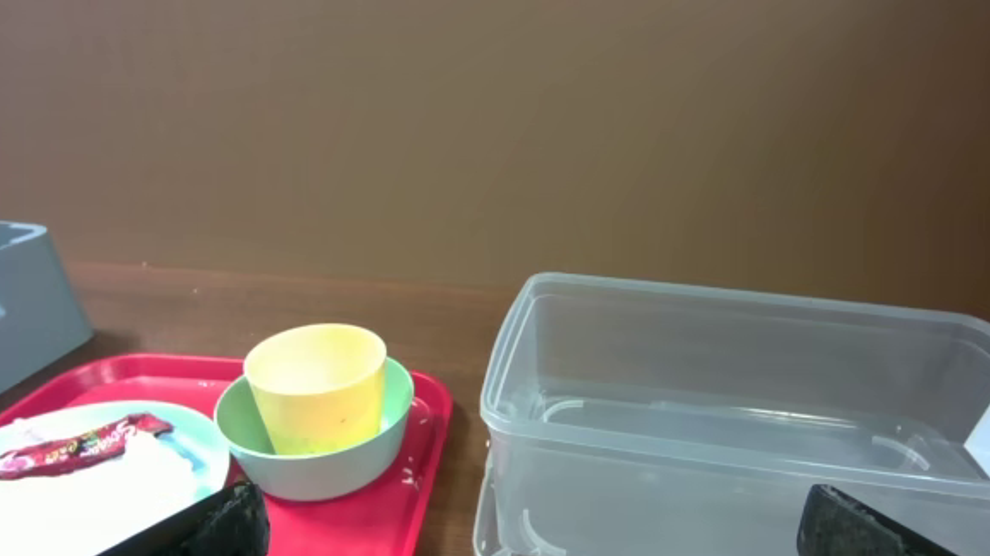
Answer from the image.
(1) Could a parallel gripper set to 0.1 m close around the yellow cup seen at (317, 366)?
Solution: Yes
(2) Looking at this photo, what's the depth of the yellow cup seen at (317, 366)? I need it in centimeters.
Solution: 32.9 cm
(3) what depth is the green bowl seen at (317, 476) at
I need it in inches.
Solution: 12.1 in
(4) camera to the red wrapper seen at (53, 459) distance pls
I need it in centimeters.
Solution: 31.6 cm
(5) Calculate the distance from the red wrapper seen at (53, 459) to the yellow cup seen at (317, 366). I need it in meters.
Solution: 0.157 m
